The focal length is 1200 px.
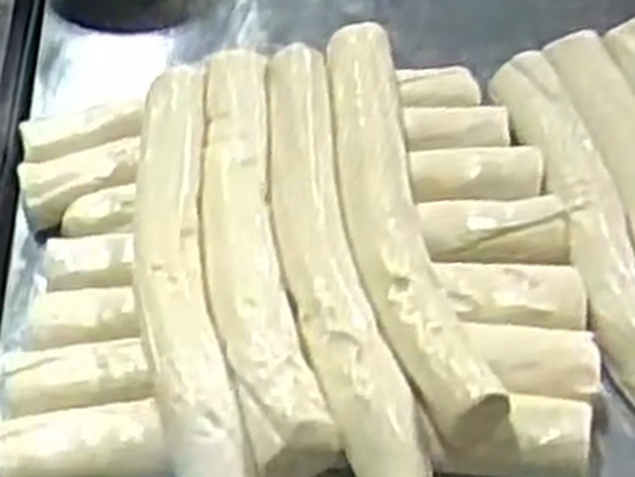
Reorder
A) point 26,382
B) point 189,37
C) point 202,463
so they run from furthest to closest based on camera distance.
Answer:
point 189,37 → point 26,382 → point 202,463

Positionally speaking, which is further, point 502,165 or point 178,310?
point 502,165

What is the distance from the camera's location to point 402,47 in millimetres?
1022

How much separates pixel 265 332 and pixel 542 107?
0.306 metres

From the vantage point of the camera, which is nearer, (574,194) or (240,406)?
(240,406)

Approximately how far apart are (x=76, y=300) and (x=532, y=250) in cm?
31.2

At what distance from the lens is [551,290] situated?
81.3cm

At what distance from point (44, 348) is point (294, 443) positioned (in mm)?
187

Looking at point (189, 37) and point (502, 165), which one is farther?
point (189, 37)

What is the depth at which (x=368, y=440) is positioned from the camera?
713 mm

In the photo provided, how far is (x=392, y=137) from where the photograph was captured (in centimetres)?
88.4

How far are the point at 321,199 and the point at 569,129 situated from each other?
0.671ft

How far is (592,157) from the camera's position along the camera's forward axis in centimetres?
88.1

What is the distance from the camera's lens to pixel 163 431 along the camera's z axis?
0.718 metres

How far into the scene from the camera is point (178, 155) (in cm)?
86.0

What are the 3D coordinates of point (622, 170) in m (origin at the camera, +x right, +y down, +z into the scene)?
(0.214, -0.049, 0.868)

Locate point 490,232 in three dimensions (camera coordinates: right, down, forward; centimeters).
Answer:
(11.8, -0.4, 84.0)

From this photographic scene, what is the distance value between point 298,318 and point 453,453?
12.4cm

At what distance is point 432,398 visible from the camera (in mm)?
716

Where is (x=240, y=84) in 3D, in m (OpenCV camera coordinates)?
(-0.057, -0.115, 0.894)

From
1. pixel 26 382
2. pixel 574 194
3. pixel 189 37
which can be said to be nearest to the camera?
pixel 26 382

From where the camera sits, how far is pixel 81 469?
740mm

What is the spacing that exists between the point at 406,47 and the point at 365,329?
35.5 centimetres
